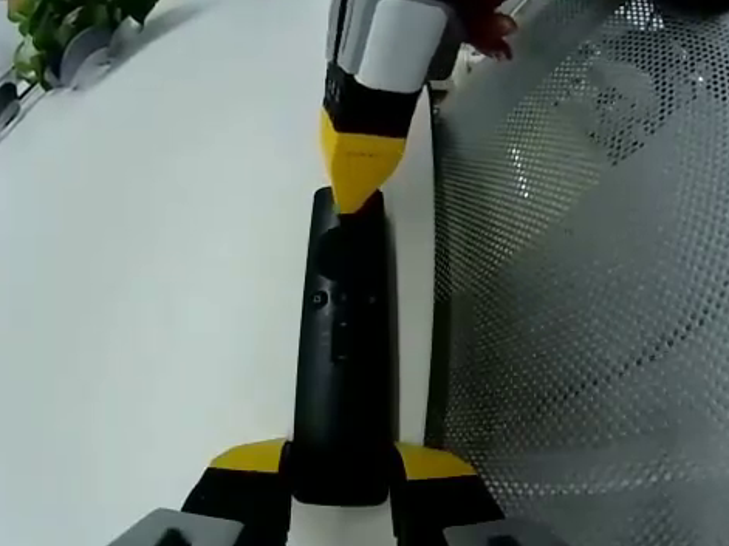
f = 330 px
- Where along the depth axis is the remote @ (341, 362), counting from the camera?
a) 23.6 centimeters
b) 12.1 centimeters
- b)
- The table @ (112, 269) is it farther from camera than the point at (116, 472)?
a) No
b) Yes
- b)
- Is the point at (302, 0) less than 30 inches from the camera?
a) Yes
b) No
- a)
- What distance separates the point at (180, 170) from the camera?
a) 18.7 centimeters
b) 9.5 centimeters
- a)
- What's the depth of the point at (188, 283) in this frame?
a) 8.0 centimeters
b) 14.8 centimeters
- b)
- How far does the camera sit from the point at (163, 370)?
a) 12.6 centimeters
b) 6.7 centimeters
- a)
